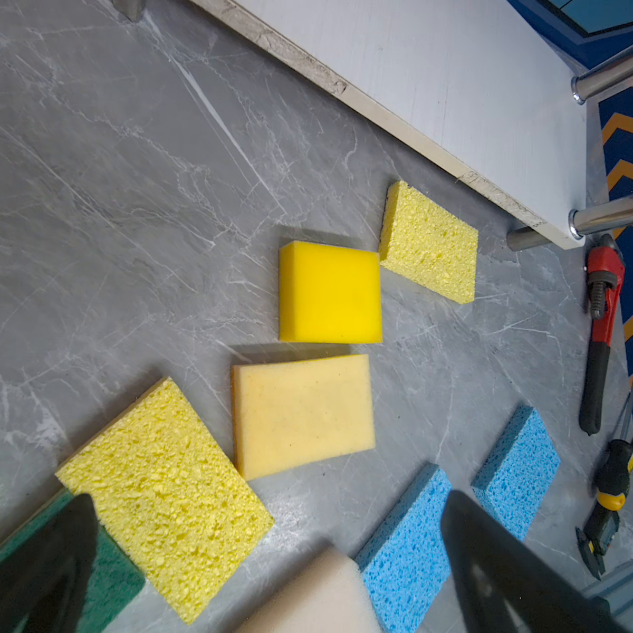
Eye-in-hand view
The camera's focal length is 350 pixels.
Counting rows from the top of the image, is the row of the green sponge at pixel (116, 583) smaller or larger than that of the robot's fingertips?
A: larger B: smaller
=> A
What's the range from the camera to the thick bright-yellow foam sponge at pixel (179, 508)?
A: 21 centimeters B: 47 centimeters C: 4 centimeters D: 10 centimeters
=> A
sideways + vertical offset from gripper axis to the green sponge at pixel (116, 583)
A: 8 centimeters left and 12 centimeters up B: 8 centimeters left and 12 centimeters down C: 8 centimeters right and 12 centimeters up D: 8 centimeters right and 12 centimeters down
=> B
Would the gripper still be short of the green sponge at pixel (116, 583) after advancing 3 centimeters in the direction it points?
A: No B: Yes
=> B
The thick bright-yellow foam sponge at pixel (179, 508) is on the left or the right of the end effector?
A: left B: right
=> A
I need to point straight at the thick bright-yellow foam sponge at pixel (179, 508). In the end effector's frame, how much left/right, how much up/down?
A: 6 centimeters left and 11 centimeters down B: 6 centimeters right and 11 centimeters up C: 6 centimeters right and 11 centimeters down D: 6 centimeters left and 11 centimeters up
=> A
